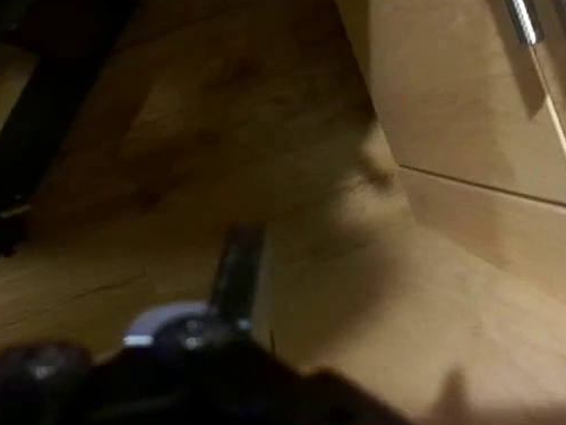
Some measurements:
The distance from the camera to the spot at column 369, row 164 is 1.24 metres.
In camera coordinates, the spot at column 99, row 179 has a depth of 1.20 metres.
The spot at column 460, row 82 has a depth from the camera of 0.64 metres.
